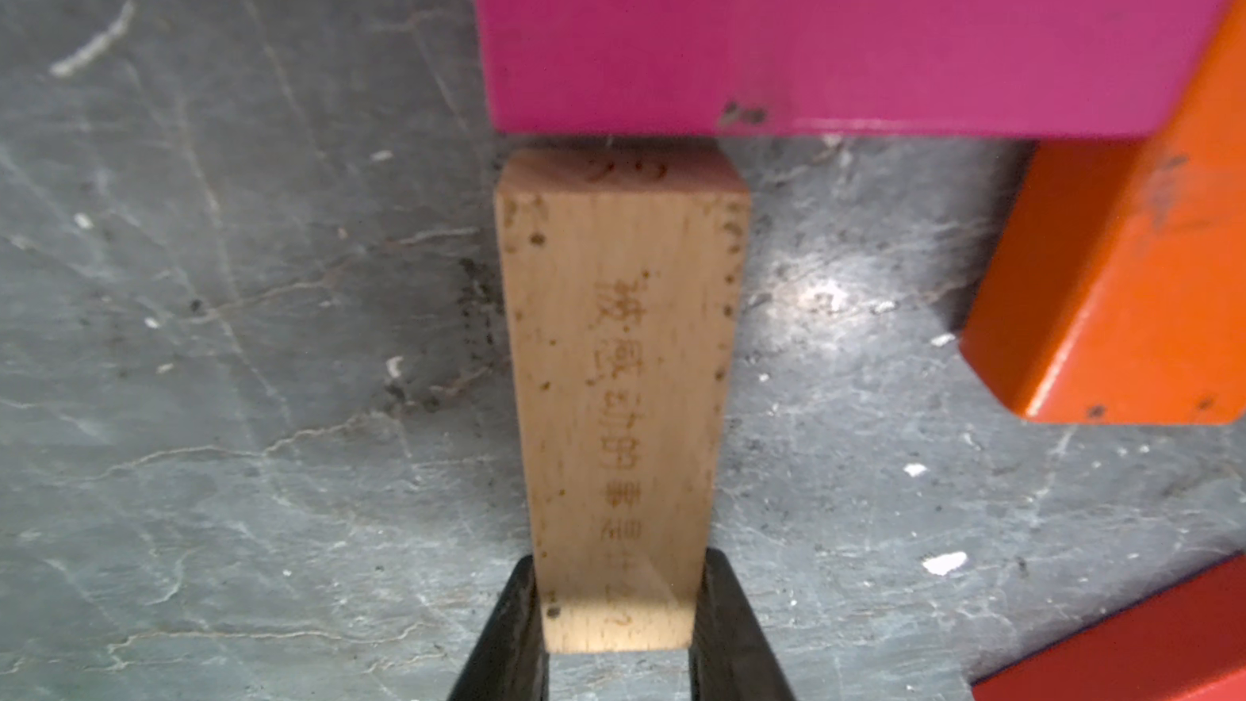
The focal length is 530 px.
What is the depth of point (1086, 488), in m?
0.092
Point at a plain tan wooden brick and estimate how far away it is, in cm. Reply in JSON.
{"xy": [619, 369], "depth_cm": 6.0}
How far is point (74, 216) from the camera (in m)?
0.067
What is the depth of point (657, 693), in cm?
12.5
